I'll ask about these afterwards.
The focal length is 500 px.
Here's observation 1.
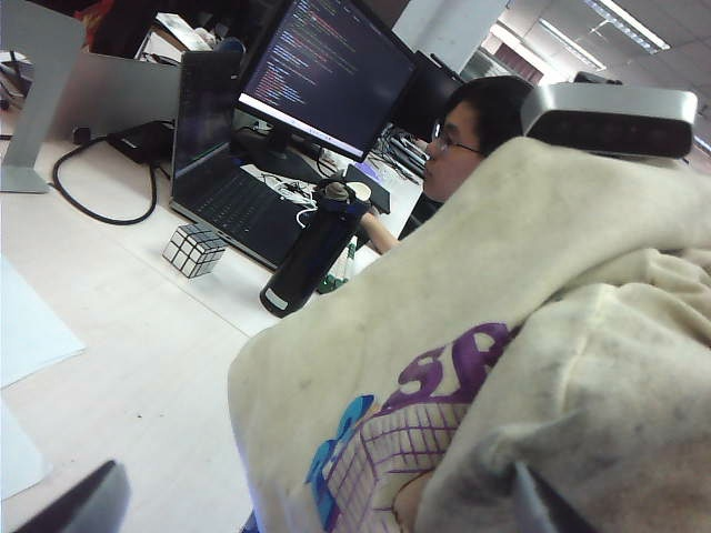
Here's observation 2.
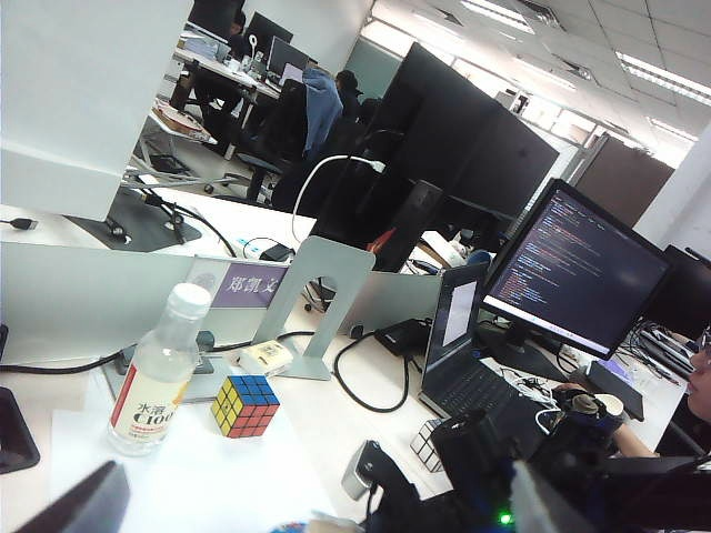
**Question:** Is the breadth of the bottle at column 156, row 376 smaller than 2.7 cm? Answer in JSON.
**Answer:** {"result": false}

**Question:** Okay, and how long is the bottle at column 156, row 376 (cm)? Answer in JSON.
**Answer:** {"result_cm": 20.7}

